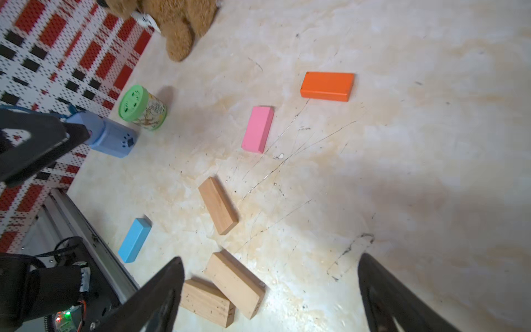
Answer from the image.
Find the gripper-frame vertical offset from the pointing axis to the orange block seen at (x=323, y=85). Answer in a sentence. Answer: In the gripper frame, the vertical correction needed to align with the orange block seen at (x=323, y=85) is 0.064 m up.
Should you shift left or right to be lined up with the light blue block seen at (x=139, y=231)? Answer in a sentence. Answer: I'd say left.
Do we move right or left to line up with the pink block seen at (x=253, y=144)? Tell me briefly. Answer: From what I can see, left.
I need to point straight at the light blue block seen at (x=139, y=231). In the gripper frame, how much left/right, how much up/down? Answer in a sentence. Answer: It's 0.205 m to the left and 0.134 m down in the gripper's frame.
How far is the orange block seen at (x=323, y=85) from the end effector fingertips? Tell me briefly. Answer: About 0.210 m straight-line.
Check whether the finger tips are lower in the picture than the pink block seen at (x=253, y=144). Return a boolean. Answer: True.
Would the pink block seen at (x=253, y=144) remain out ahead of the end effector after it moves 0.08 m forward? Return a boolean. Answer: True
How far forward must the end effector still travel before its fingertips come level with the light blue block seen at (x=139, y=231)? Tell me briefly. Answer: The light blue block seen at (x=139, y=231): 0.154 m.
